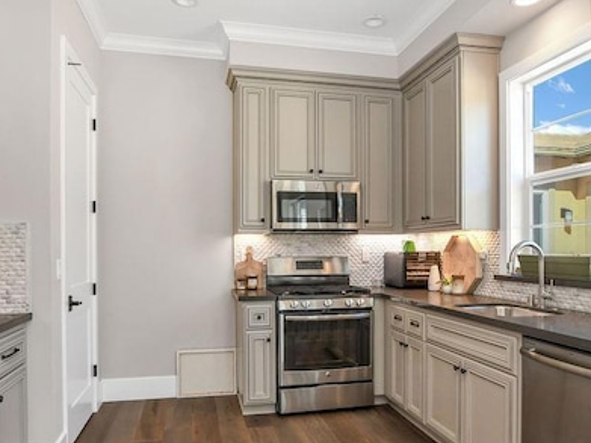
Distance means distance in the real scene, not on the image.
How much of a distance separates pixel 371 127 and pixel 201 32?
1.59 metres

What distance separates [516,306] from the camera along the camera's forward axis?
2988 mm

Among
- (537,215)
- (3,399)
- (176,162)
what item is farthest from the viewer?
(176,162)

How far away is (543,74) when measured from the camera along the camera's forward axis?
307cm

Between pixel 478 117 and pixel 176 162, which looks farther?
pixel 176 162

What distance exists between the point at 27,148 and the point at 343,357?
8.36ft

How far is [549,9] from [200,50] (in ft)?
8.80

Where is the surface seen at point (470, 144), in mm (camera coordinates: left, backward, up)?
(-1235, -3342, 537)

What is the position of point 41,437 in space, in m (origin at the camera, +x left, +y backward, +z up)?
(1.40, -2.61, -1.19)

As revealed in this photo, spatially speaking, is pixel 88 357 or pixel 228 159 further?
pixel 228 159

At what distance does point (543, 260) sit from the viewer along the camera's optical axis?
9.25 feet

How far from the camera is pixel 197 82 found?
421 cm

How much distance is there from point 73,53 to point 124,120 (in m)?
0.99

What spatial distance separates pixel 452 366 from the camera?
9.02 feet

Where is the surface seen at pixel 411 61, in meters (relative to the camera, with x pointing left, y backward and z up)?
(-0.96, -3.98, 1.31)

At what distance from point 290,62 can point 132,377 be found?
2.93 meters

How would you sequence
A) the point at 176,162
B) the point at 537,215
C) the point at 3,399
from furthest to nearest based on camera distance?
the point at 176,162, the point at 537,215, the point at 3,399

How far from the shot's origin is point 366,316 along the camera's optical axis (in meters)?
3.69

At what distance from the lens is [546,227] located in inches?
118

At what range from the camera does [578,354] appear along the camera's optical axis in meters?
1.84

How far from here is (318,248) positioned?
425 cm

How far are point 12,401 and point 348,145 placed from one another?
296 centimetres
